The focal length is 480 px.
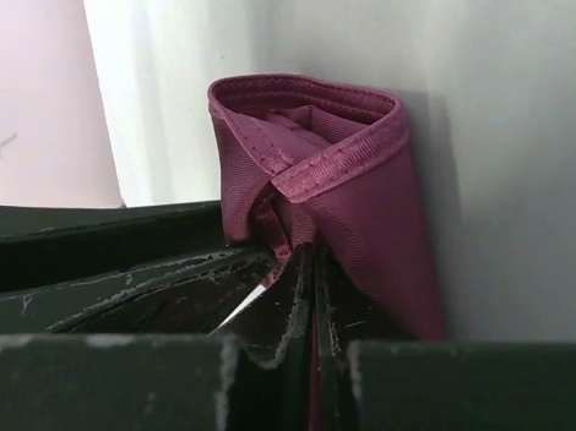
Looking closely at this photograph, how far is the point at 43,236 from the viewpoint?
0.133 metres

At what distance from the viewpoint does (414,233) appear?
0.368ft

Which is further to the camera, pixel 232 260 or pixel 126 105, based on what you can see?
pixel 126 105

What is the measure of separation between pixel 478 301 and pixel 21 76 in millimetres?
605

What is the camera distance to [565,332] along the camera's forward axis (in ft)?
0.306

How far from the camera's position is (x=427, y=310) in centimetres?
11.7

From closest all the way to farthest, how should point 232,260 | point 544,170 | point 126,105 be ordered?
1. point 544,170
2. point 232,260
3. point 126,105

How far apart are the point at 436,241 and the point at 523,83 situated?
46 millimetres

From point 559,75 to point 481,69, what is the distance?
0.017 m

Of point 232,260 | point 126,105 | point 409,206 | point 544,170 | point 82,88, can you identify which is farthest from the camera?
point 82,88

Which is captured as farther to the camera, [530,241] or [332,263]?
[332,263]

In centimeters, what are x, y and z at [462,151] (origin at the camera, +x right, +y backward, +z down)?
(3.9, -10.3, -1.5)

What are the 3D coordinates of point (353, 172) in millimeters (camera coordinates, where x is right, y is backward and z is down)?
(15, -104, -10)

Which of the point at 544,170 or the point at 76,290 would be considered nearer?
the point at 544,170

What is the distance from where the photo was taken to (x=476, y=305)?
0.113 meters

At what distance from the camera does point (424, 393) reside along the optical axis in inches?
1.24

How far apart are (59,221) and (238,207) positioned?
51 mm

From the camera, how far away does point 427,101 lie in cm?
10.9

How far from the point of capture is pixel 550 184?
0.086 metres

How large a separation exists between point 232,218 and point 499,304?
7.6 cm

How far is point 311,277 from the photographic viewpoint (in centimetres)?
11.5

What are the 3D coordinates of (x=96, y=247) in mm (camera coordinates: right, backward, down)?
(-55, -141, 9)

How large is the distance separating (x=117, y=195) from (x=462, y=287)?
0.635 m
